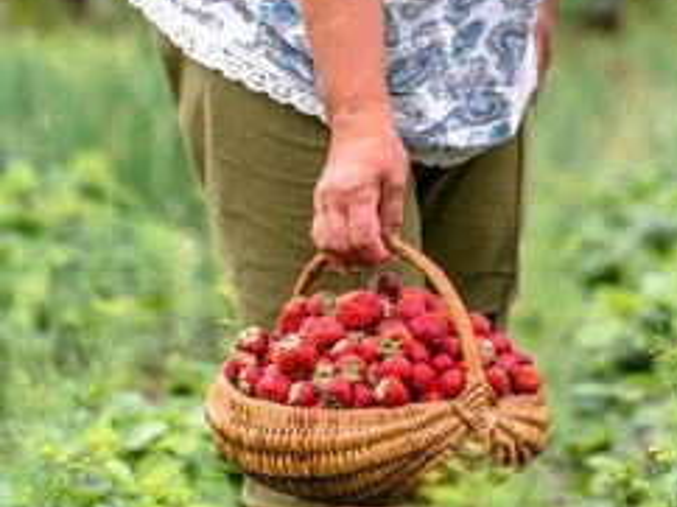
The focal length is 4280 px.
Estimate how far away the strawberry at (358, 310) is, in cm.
469.4
